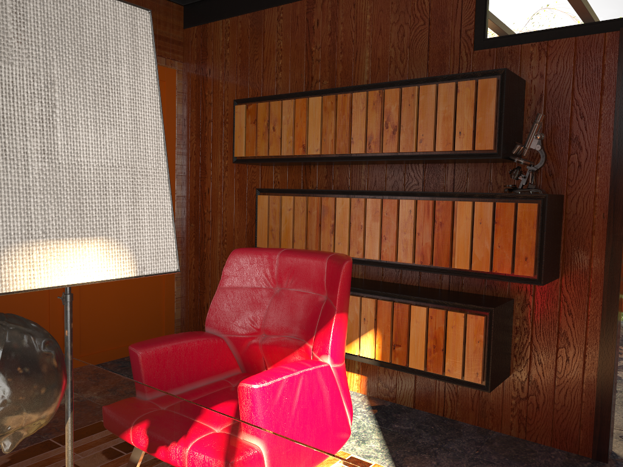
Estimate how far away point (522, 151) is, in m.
2.330
